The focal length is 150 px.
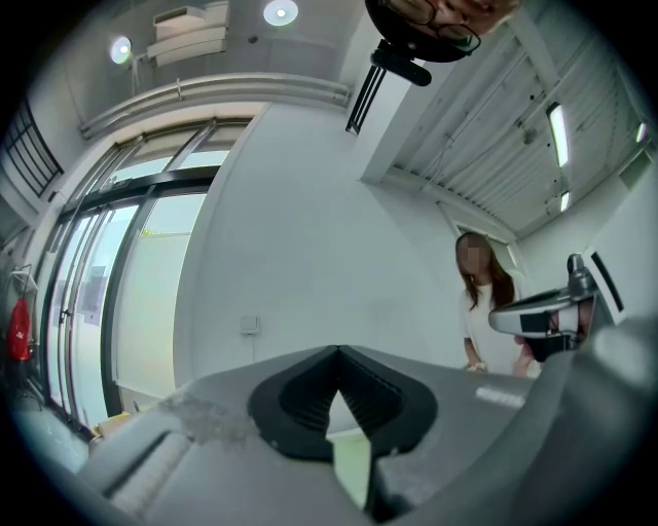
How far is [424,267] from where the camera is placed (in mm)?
1074

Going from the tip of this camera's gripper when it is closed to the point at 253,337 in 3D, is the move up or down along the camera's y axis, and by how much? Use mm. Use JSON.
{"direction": "down", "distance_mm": 266}

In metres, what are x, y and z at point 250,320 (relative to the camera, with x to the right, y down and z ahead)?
(-0.366, 0.237, 0.609)

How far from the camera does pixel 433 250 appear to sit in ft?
3.929

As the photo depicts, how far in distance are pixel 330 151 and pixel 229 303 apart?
163.9cm

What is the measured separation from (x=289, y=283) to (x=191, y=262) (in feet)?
1.724

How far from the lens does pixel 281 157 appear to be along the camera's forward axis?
1.151 m

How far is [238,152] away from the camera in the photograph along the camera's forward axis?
104.0 cm

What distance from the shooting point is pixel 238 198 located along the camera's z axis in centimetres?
86.7

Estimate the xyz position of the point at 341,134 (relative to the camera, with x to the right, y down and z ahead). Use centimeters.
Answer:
(10.4, -178.0, 171.0)

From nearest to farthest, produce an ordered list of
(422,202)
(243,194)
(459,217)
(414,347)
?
1. (414,347)
2. (243,194)
3. (422,202)
4. (459,217)

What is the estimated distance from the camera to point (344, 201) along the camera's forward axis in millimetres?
1111

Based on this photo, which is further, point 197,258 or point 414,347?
point 414,347

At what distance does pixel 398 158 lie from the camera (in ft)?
4.384

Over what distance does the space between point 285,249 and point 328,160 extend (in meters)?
1.054

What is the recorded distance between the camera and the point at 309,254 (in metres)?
0.852

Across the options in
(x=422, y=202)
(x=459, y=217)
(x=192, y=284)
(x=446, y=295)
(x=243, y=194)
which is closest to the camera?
(x=192, y=284)

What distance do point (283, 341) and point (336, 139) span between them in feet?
7.010

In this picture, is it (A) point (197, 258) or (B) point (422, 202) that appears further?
(B) point (422, 202)

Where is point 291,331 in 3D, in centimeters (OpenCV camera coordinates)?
(-19.6, 30.1, 66.7)

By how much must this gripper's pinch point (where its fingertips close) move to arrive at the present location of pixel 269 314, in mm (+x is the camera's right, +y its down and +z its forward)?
(-305, 174, 559)

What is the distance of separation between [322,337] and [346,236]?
61.4 centimetres

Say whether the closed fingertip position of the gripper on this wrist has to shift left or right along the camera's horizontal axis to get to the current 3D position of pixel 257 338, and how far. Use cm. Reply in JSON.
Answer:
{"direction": "left", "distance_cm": 34.8}

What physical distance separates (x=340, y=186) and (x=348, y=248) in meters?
0.589

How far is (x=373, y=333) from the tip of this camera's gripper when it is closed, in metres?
0.749

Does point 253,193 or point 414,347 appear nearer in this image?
point 414,347

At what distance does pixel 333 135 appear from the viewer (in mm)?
1627
